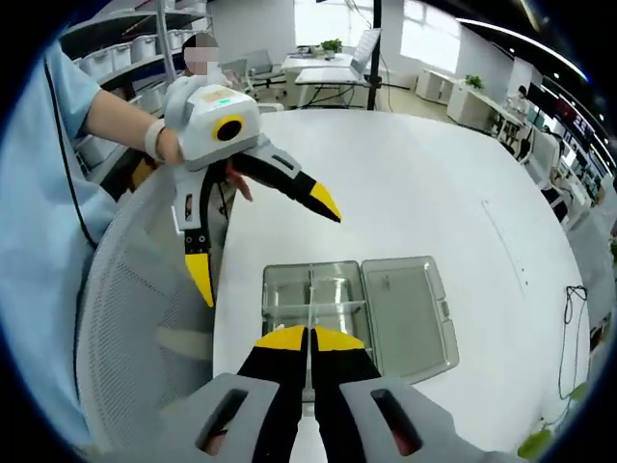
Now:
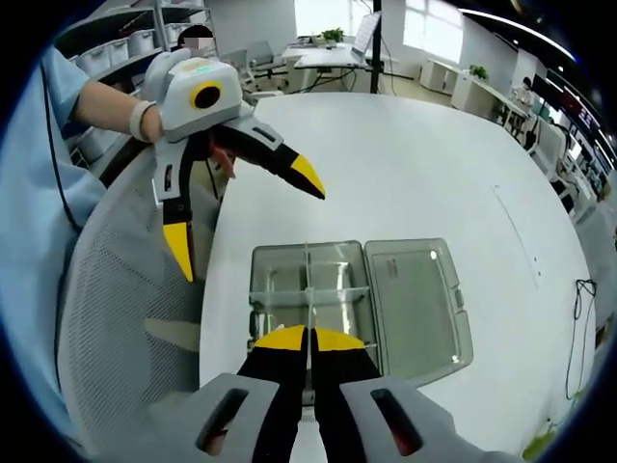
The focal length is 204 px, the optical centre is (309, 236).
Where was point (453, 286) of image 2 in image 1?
[440, 298]
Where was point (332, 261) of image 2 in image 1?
[332, 278]
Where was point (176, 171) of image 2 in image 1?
[197, 200]
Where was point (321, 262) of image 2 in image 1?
[323, 279]
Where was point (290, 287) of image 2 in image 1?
[295, 301]
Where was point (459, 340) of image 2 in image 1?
[446, 345]
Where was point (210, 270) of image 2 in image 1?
[221, 286]
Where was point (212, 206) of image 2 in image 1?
[222, 225]
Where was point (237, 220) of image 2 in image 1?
[245, 238]
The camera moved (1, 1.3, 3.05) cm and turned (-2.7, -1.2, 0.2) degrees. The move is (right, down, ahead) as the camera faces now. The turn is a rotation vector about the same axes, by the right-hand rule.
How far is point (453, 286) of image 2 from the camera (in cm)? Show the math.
In image 1: (440, 298)
Lens distortion: too large to triangulate
Depth ≈ 19.0 cm
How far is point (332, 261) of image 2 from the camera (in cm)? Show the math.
In image 1: (332, 278)
Lens distortion: small
Corrected for the turn = (332, 278) rotated by (2.7, 1.2, -0.2) degrees = (336, 268)
Parallax in y = 268 − 261 = 7 px, too small to triangulate
Depth ≈ 24.4 cm
